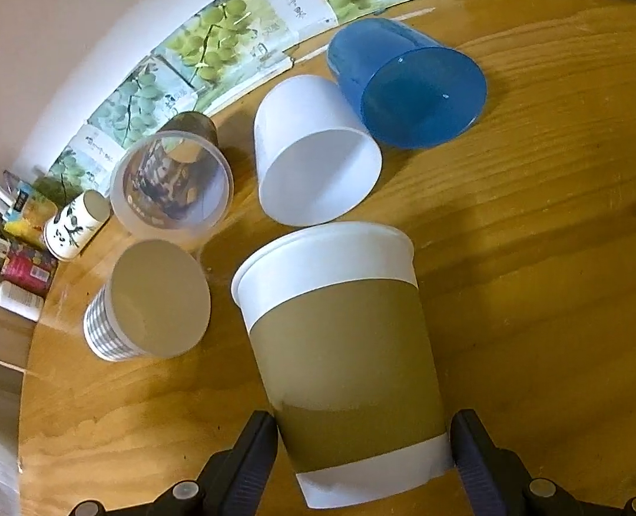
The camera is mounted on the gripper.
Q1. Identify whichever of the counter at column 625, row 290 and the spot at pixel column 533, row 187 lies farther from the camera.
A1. The spot at pixel column 533, row 187

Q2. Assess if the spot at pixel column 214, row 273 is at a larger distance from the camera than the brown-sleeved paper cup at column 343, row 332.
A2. Yep

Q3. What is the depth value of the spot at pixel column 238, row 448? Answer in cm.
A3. Around 9.0cm

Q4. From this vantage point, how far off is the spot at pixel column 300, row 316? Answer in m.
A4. Around 0.107m

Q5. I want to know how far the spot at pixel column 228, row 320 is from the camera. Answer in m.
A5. Around 0.213m

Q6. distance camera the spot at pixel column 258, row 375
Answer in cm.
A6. Around 18.3cm

